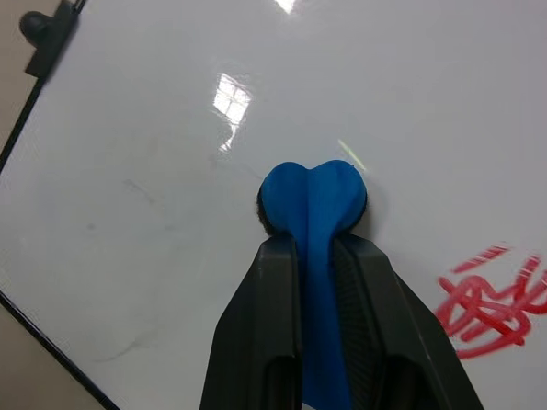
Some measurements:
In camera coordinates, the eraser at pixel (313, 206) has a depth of 100 millimetres.
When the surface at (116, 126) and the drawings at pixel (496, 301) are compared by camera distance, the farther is the surface at (116, 126).
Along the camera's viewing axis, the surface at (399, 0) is 108 millimetres out.
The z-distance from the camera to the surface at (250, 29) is 120 millimetres.
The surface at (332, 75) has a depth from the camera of 114 millimetres.
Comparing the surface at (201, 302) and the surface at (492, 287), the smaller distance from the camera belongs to the surface at (492, 287).
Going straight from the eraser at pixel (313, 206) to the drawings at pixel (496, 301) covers 60 millimetres.
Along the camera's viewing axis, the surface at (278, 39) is 118 millimetres out.
